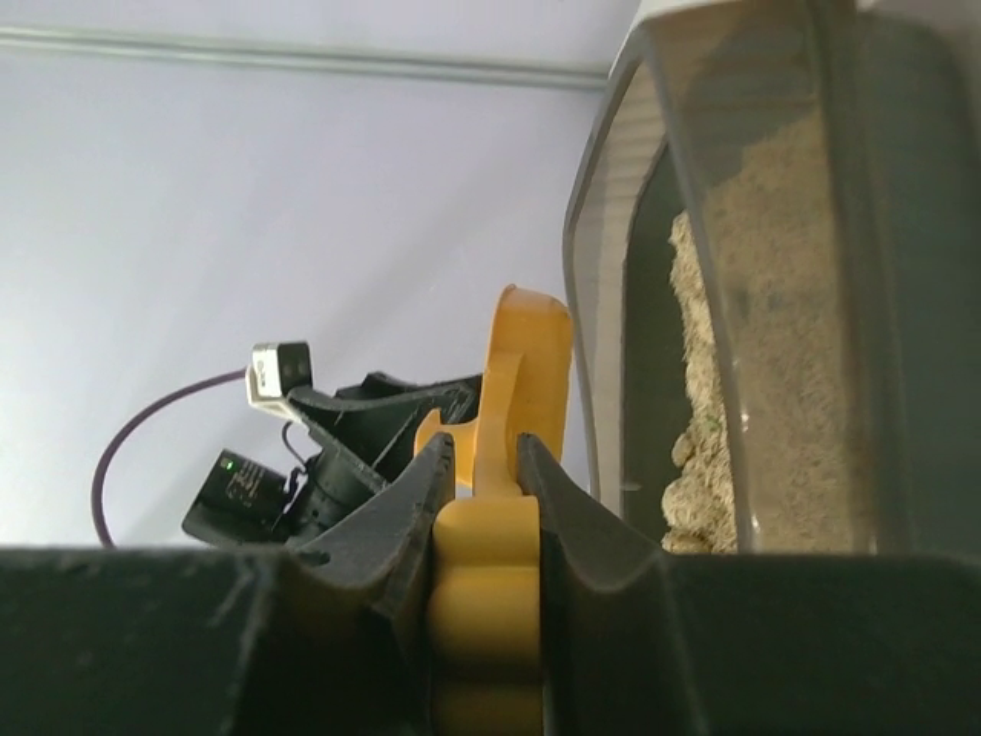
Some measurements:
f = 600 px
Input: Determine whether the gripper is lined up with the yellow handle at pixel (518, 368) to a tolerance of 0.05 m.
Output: yes
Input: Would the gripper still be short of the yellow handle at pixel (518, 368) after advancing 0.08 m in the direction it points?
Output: no
